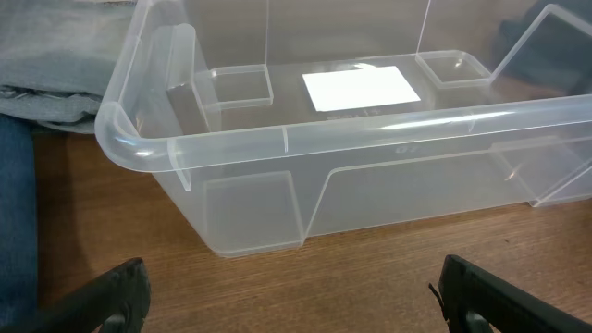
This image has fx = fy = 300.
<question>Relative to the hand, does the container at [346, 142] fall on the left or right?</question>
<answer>Hmm, right.</answer>
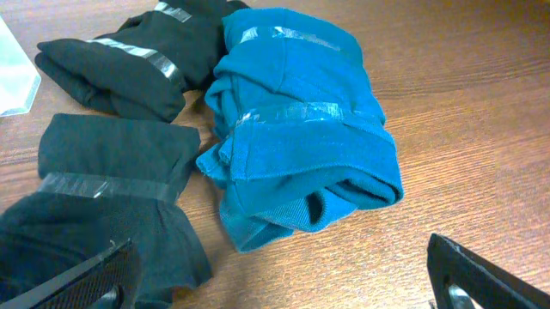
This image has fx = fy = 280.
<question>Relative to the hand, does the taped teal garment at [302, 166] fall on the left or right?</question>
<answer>Hmm, right.</answer>
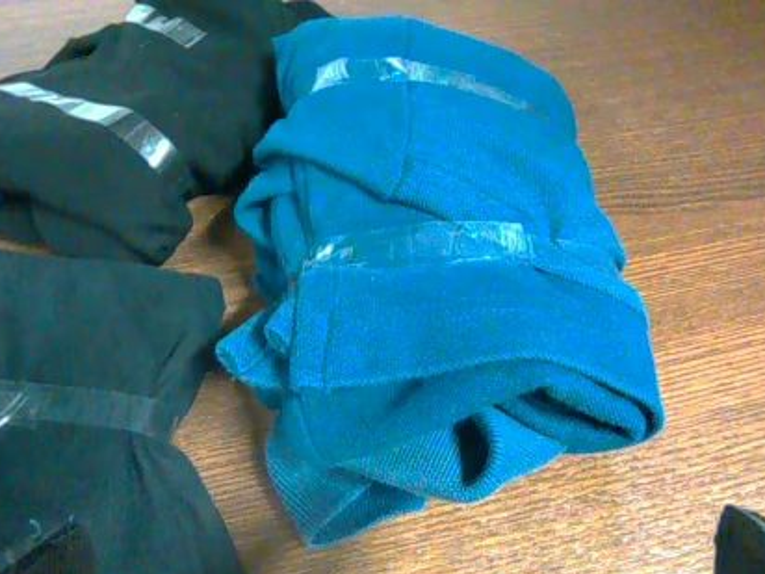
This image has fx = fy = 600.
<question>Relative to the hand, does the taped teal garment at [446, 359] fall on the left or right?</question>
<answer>Hmm, right.</answer>
